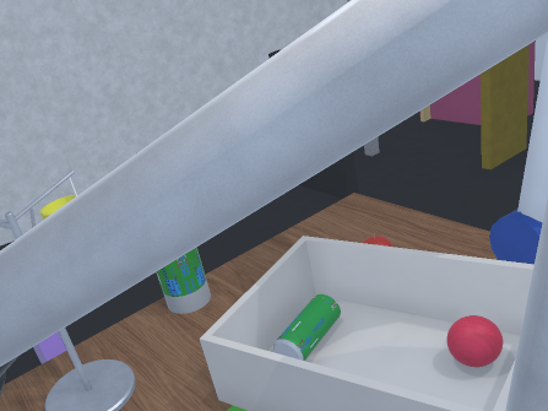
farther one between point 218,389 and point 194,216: point 218,389
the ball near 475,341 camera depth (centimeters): 79.6
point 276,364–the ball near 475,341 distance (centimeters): 27.0
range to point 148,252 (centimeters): 23.9
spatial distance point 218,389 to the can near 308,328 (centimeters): 16.8
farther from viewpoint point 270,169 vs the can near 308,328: can near 308,328
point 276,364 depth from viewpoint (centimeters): 74.3
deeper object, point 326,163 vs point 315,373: point 315,373
